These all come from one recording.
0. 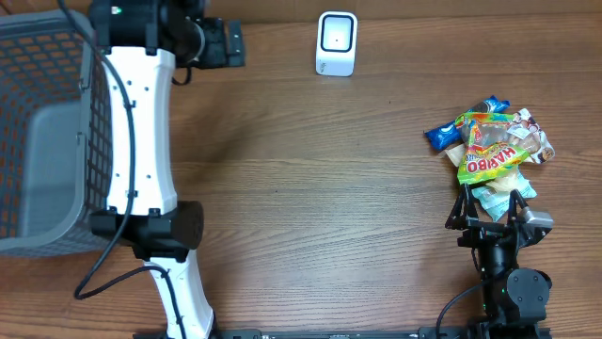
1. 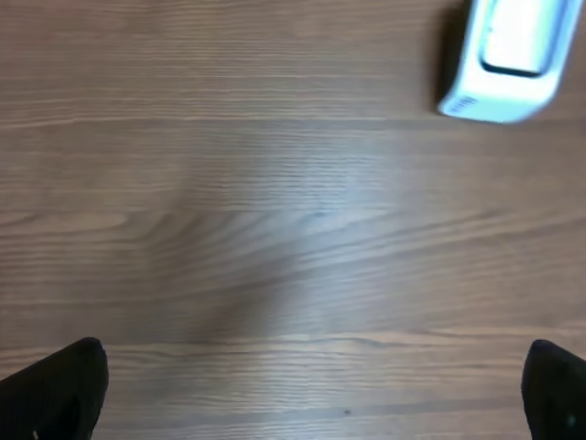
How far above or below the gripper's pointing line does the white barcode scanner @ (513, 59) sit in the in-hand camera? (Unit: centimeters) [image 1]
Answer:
up 4.8 cm
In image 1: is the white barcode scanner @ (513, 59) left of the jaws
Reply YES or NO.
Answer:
NO
